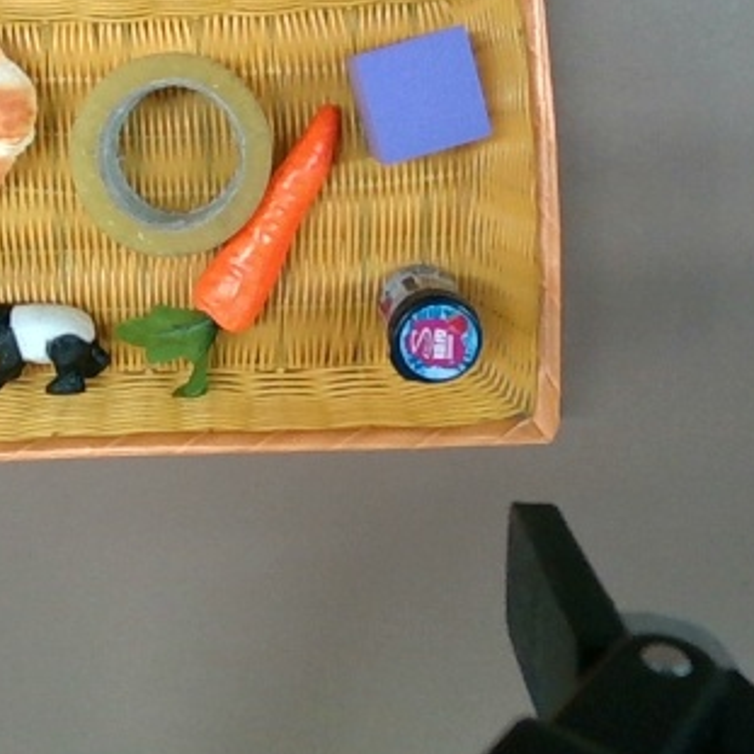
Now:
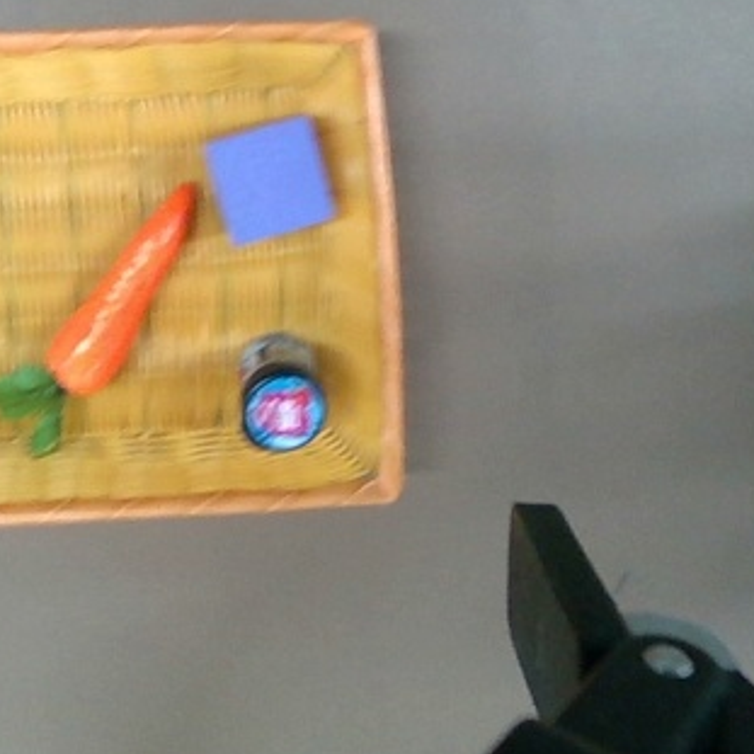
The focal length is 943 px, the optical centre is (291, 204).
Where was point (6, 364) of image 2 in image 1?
[137, 292]
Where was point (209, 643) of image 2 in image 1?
[342, 588]
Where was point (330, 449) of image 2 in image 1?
[481, 386]
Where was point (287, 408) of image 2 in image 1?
[440, 337]
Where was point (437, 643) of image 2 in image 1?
hidden
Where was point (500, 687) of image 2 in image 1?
hidden
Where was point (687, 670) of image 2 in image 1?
on the gripper
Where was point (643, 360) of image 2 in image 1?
out of view
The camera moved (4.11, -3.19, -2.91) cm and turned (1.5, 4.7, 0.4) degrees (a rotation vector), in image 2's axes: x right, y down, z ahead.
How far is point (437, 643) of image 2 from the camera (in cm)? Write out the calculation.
In image 1: hidden, so can't triangulate
Estimated depth ≈ 64.4 cm
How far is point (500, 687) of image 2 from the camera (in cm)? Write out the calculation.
In image 1: hidden, so can't triangulate
Estimated depth ≈ 65.2 cm
